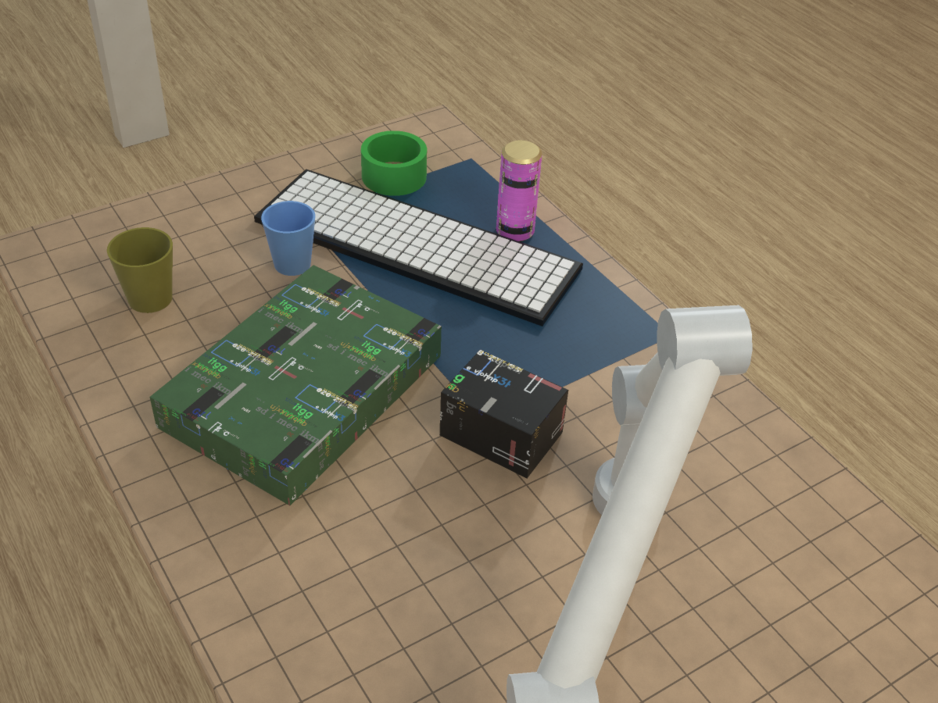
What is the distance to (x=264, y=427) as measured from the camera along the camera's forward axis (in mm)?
1214

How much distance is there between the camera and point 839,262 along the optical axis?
9.648 ft

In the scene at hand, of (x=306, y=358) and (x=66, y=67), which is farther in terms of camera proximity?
(x=66, y=67)

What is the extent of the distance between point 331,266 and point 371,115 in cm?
196.2

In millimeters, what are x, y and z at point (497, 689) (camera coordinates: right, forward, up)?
(27, 1058, -316)

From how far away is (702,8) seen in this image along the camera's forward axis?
3.944 m

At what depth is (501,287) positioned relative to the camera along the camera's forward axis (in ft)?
4.774

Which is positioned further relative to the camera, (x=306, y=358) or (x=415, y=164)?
(x=415, y=164)

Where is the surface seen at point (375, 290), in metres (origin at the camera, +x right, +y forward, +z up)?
(-0.121, 1.463, 0.078)

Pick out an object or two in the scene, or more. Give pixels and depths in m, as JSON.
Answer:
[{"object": "box", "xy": [503, 412], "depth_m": 1.216}]

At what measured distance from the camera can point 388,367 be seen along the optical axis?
4.228ft

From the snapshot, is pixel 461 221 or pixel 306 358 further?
pixel 461 221

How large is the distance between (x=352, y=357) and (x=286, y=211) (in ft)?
0.906

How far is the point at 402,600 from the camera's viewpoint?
1.125 metres

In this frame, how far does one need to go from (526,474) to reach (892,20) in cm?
330.5

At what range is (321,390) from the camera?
125.8cm

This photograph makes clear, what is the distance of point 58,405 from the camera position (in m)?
2.467

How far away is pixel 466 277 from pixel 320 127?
1971mm
